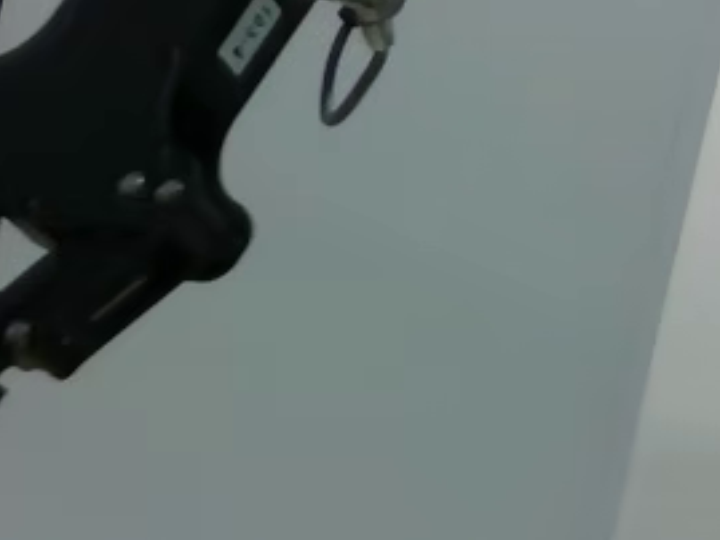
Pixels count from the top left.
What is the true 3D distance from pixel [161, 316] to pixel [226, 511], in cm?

Around 11.5 cm.

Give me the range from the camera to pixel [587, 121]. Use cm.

Around 92.5 cm.

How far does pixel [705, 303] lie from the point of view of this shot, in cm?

Around 277.7 cm.

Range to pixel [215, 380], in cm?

Around 90.2 cm.

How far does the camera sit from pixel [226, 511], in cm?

Around 89.5 cm.

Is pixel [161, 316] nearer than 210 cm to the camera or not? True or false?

True.

